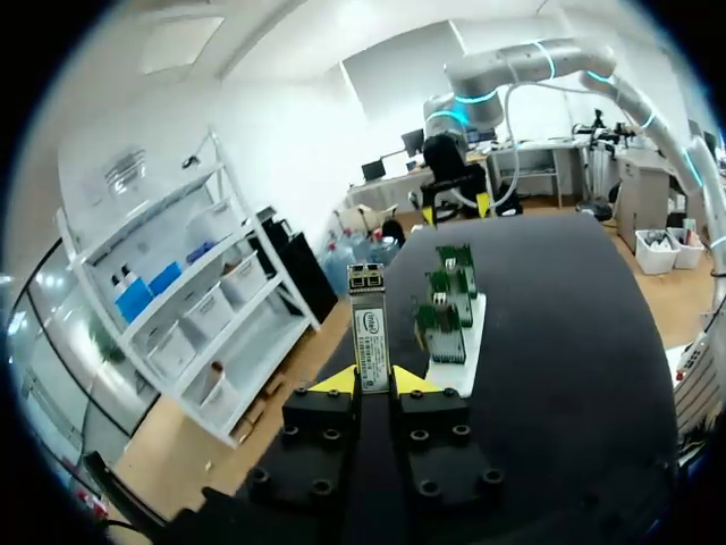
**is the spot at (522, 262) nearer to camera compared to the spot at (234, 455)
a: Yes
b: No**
a

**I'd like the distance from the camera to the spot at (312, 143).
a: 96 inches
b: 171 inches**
a

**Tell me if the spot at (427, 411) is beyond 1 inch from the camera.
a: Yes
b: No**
a

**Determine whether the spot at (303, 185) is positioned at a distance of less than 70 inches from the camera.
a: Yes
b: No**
b

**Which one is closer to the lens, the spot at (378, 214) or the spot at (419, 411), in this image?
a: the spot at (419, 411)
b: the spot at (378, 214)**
a

